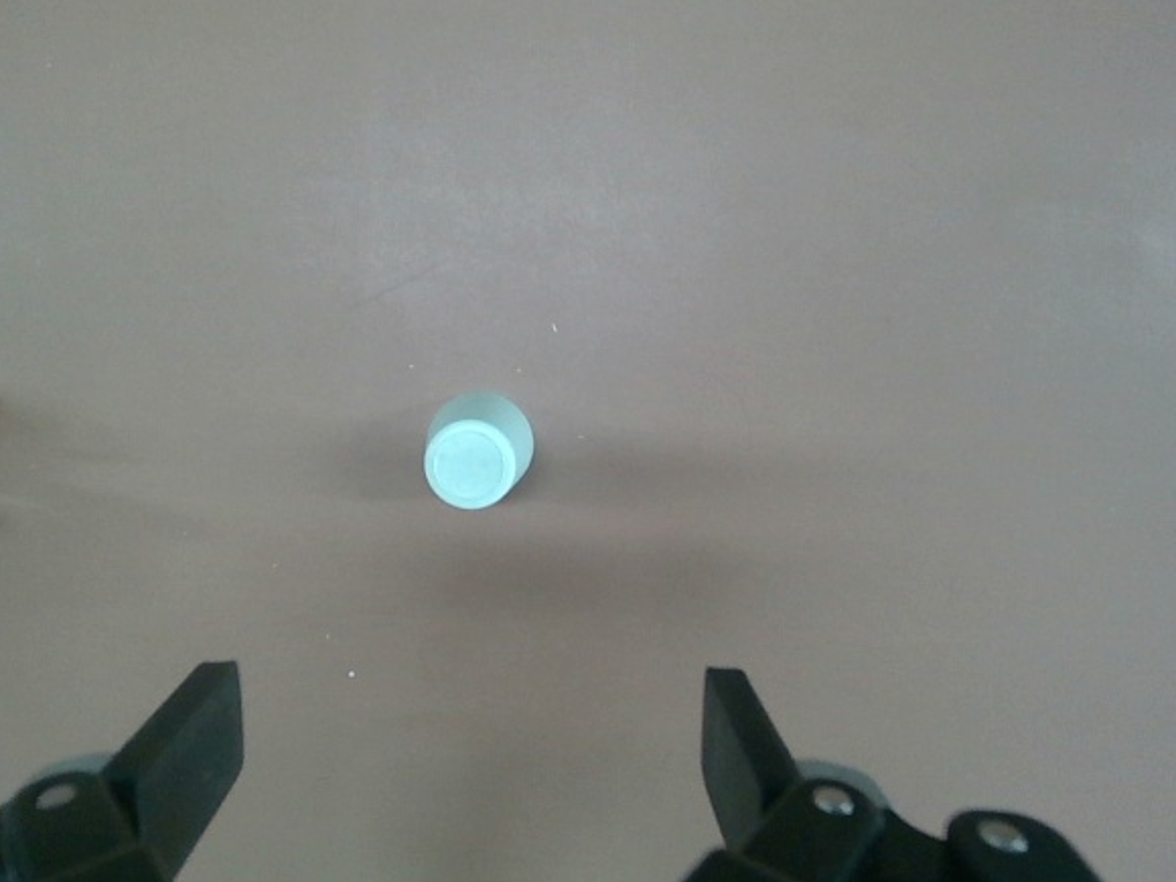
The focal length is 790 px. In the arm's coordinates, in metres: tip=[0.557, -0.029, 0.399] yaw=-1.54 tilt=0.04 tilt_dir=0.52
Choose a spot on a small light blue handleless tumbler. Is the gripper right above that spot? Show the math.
Small light blue handleless tumbler: at (479, 436)
Spot straight below the gripper: (520, 450)
Error right in the image ≈ -0.024 m
Error up in the image ≈ 0.012 m
Image right, in the arm's axes = (cos(yaw), sin(yaw)) = (cos(-1.54), sin(-1.54)) = (0.031, -1.000)
Image up, in the arm's axes = (-sin(yaw), cos(yaw)) = (1.000, 0.031)
Move = error right · image right + error up · image up = -0.024 · (0.031, -1.000) + 0.012 · (1.000, 0.031) = (0.011, 0.024) m
Target = tip + move = (0.557, -0.029) + (0.011, 0.024) = (0.568, -0.005) m
Distance to move = √(0.011² + 0.024²) = 0.026 m
Lined up (within 0.02 m)? 0.026 ≥ 0.02, so no
